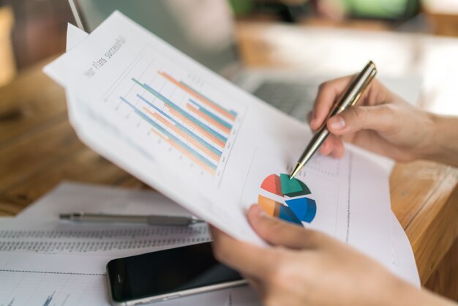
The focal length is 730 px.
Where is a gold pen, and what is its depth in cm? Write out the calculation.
Location: (338, 109)
Opposite edges: (290, 178), (373, 64)
Span in the image = √((373 - 290)² + (178 - 64)²) = 141 px
True span ≈ 13.0 cm
Distance = focal length × true span / span in the image = 730 × 13.0 / 141 = 67.3 cm
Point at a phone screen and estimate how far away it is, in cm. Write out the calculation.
Location: (167, 271)
Opposite edges: (110, 279), (235, 271)
Span in the image = √((235 - 110)² + (279 - 271)²) = 125 px
True span ≈ 9.7 cm
Distance = focal length × true span / span in the image = 730 × 9.7 / 125 = 56.6 cm
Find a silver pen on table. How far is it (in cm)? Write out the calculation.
Location: (132, 219)
Opposite edges: (58, 216), (203, 220)
Span in the image = √((203 - 58)² + (220 - 216)²) = 145 px
True span ≈ 12.9 cm
Distance = focal length × true span / span in the image = 730 × 12.9 / 145 = 64.9 cm
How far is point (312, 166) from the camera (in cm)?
63.6
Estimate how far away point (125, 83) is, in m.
0.57
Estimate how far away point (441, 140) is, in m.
0.69
